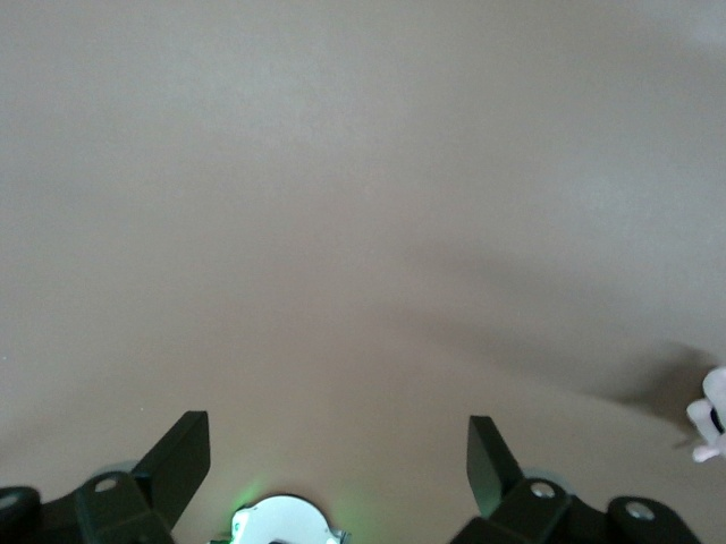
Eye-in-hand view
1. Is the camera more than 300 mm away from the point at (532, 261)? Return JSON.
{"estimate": true}
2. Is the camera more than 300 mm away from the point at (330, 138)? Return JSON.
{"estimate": true}
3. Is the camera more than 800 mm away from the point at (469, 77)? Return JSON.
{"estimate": false}
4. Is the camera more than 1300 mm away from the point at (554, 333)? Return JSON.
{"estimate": false}
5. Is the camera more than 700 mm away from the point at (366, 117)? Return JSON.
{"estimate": false}
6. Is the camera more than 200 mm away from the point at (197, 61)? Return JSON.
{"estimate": true}
